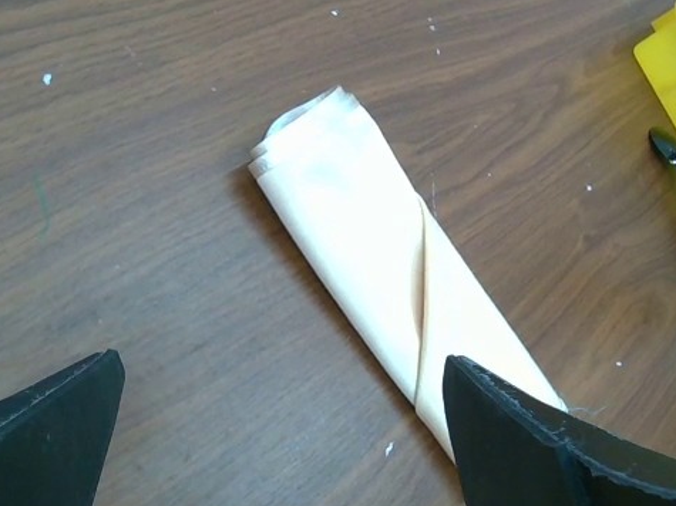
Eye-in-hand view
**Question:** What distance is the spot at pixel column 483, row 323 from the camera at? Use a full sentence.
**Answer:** The range from the camera to the spot at pixel column 483, row 323 is 0.35 meters.

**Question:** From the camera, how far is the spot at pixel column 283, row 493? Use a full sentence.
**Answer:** Seen from the camera, the spot at pixel column 283, row 493 lies at a depth of 0.28 meters.

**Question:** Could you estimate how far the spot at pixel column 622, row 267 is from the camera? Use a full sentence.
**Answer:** The spot at pixel column 622, row 267 lies at roughly 0.45 meters from the camera.

